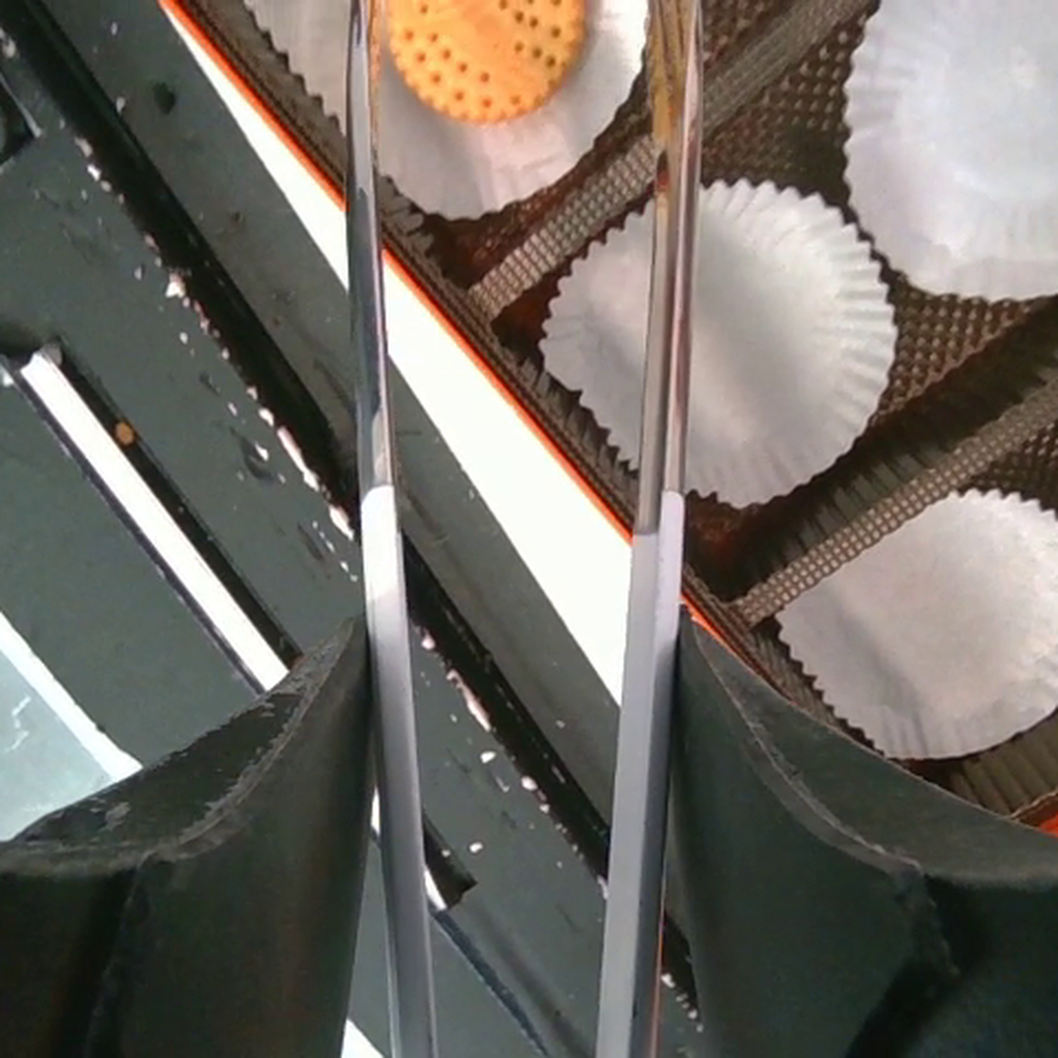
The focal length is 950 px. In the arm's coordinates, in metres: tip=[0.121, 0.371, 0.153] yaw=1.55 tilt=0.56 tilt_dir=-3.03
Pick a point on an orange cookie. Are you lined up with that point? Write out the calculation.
Orange cookie: pixel (483, 54)
Going straight down, the gripper lands at: (564, 430)
Gap right in the image: about -0.020 m
Gap up in the image: about 0.099 m
Image right, in the arm's axes = (cos(yaw), sin(yaw)) = (cos(1.55), sin(1.55)) = (0.021, 1.000)
Image up, in the arm's axes = (-sin(yaw), cos(yaw)) = (-1.000, 0.021)
Move = gap right * image right + gap up * image up = -0.020 * (0.021, 1.000) + 0.099 * (-1.000, 0.021) = (-0.099, -0.018) m
Target = tip + move = (0.121, 0.371) + (-0.099, -0.018) = (0.022, 0.353) m
Length of the move = sqrt((-0.099)^2 + (-0.018)^2) = 0.101 m
Lined up (within 0.02 m)? 0.101 >= 0.02, so no
